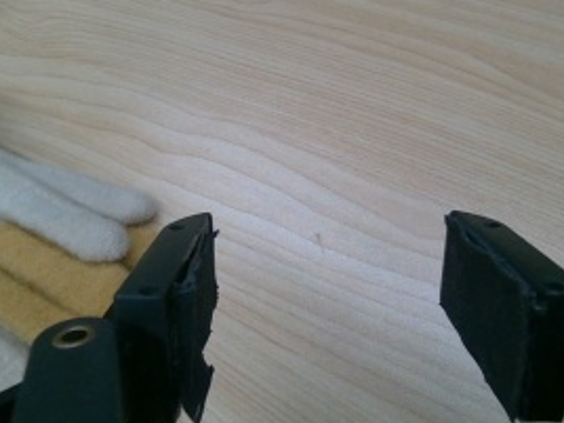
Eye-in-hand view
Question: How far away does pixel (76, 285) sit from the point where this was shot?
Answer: About 178 mm

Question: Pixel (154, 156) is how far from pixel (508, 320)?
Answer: About 193 mm

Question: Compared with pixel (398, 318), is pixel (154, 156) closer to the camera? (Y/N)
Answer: N

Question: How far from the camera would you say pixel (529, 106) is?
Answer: About 218 mm

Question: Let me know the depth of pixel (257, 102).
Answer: About 244 mm

